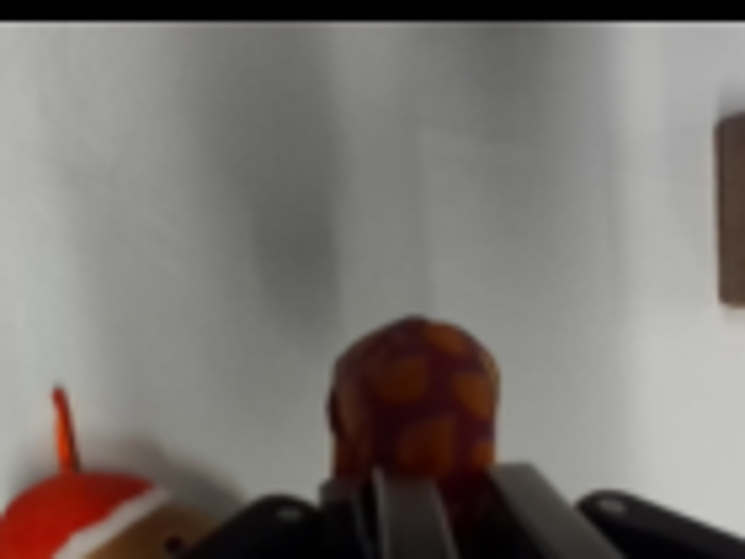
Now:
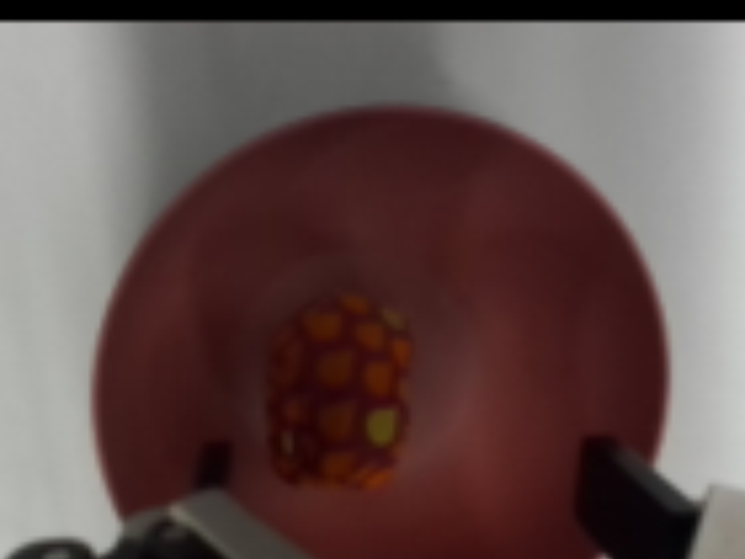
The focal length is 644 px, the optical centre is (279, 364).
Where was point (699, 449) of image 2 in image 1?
out of view
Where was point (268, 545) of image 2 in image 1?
on the gripper
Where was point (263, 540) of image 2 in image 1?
on the gripper
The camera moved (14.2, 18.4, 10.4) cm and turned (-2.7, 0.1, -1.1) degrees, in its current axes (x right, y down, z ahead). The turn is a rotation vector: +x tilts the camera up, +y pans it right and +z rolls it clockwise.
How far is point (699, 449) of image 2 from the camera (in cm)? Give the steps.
In image 1: out of view, so can't triangulate
Depth by eye ≈ 25.9 cm
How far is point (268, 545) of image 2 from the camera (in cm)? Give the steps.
In image 1: it moves with the camera, so can't triangulate
Depth by eye ≈ 9.6 cm
